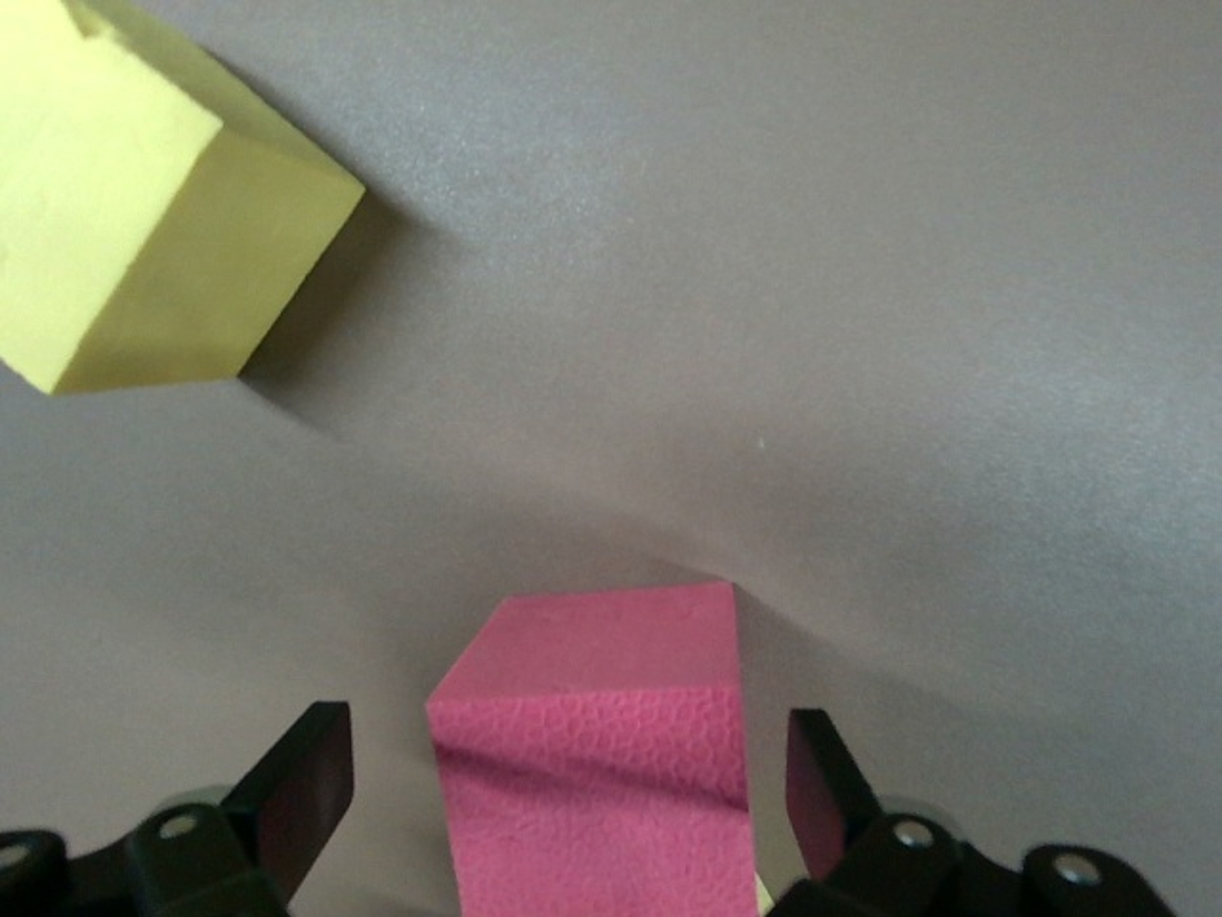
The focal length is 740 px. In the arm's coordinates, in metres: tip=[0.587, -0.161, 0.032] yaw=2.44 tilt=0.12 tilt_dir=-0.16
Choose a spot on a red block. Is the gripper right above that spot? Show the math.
Red block: at (594, 755)
Where the gripper would land: (570, 746)
Error right in the picture ≈ 0.009 m
Error up in the picture ≈ 0.011 m
Picture right, in the arm's axes = (cos(yaw), sin(yaw)) = (cos(2.44), sin(2.44)) = (-0.764, 0.645)
Picture up, in the arm's axes = (-sin(yaw), cos(yaw)) = (-0.645, -0.764)
Move = error right × picture right + error up × picture up = 0.009 × (-0.764, 0.645) + 0.011 × (-0.645, -0.764) = (-0.014, -0.003) m
New position = tip + move = (0.587, -0.161) + (-0.014, -0.003) = (0.573, -0.164) m
Length of the move = √((-0.014)² + (-0.003)²) = 0.014 m
Lined up (within 0.02 m)? 0.014 < 0.02, so yes
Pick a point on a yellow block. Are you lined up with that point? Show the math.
Yellow block: at (136, 193)
Where the gripper would land: (570, 746)
Error right in the picture ≈ -0.073 m
Error up in the picture ≈ 0.115 m
Picture right, in the arm's axes = (cos(yaw), sin(yaw)) = (cos(2.44), sin(2.44)) = (-0.764, 0.645)
Picture up, in the arm's axes = (-sin(yaw), cos(yaw)) = (-0.645, -0.764)
Move = error right × picture right + error up × picture up = -0.073 × (-0.764, 0.645) + 0.115 × (-0.645, -0.764) = (-0.018, -0.135) m
New position = tip + move = (0.587, -0.161) + (-0.018, -0.135) = (0.569, -0.296) m
Length of the move = √((-0.018)² + (-0.135)²) = 0.136 m
Lined up (within 0.02 m)? 0.136 ≥ 0.02, so no
